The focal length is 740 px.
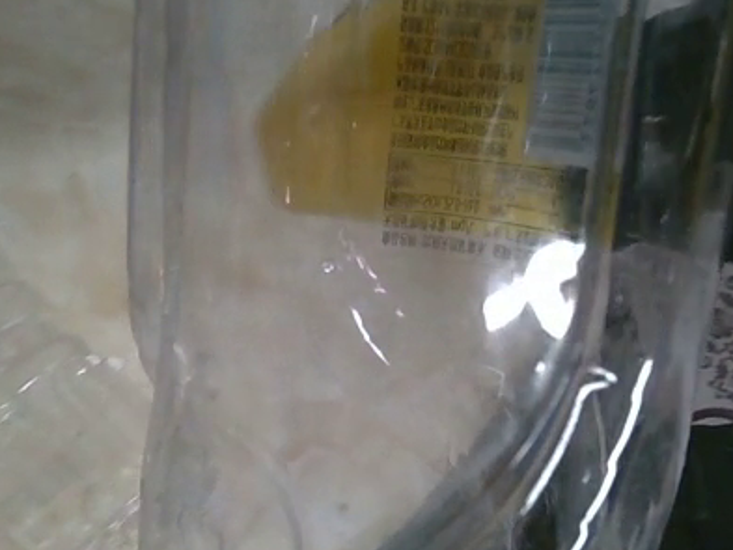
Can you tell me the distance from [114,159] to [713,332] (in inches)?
21.46

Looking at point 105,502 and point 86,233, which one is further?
point 86,233

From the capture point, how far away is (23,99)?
0.320 meters

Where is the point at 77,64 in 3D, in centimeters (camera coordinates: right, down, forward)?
(-13.3, -9.6, 35.0)

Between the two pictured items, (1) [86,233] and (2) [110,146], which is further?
(2) [110,146]

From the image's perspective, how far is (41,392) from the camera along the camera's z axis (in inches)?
10.55

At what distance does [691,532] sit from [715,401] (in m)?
0.377

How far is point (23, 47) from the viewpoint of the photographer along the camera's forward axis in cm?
33.3

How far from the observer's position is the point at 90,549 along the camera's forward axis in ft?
0.833

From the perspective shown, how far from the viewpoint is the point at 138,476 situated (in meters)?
0.279

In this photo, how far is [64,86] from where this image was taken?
339 millimetres

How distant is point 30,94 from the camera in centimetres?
32.5

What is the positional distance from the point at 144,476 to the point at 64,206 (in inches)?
4.71

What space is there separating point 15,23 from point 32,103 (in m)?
0.041

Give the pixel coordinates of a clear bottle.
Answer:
(392, 362)

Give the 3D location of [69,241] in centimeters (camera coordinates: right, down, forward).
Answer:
(-12.2, -1.3, 30.5)

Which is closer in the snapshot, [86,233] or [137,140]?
[86,233]

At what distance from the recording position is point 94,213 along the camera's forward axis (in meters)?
0.320
